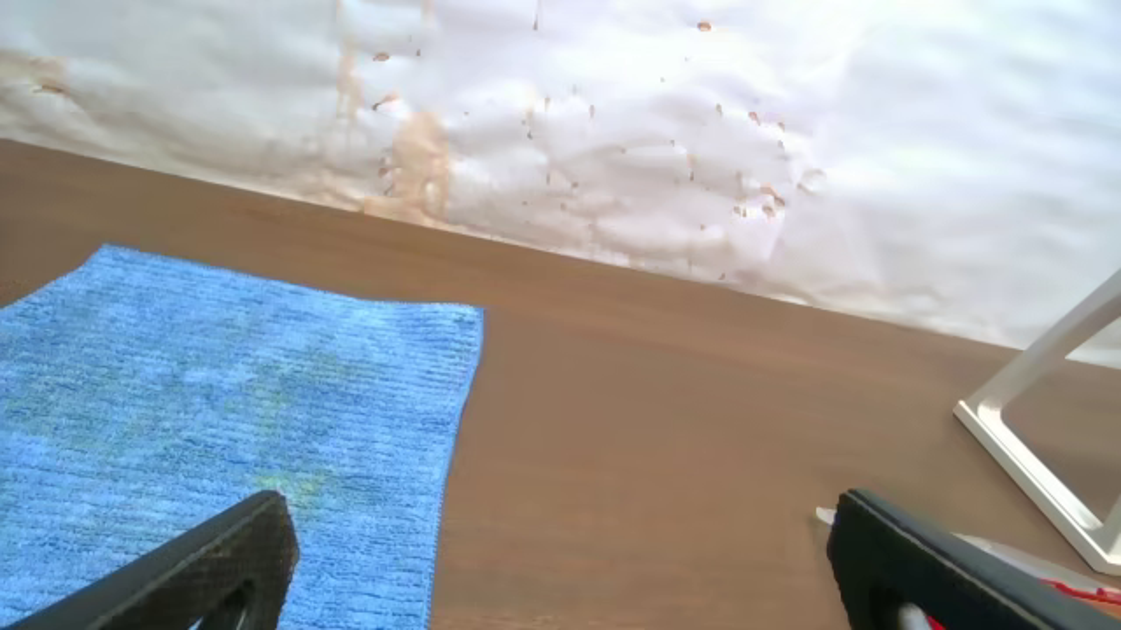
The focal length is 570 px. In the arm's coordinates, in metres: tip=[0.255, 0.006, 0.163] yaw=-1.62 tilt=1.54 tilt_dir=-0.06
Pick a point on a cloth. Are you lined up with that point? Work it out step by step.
Cloth: pixel (212, 412)
Spot straight below the gripper: below the picture
Error right in the picture: about -0.169 m
Error up in the picture: about 0.175 m
Picture right, in the arm's axes = (cos(yaw), sin(yaw)) = (cos(-1.62), sin(-1.62)) = (-0.049, -0.999)
Picture up, in the arm's axes = (-sin(yaw), cos(yaw)) = (0.999, -0.049)
Move = error right * picture right + error up * picture up = -0.169 * (-0.049, -0.999) + 0.175 * (0.999, -0.049) = (0.183, 0.160) m
Target = tip + move = (0.255, 0.006) + (0.183, 0.160) = (0.438, 0.166) m
Distance to move = sqrt(0.183^2 + 0.160^2) = 0.243 m
Lined up (within 0.02 m)? 0.243 >= 0.02, so no
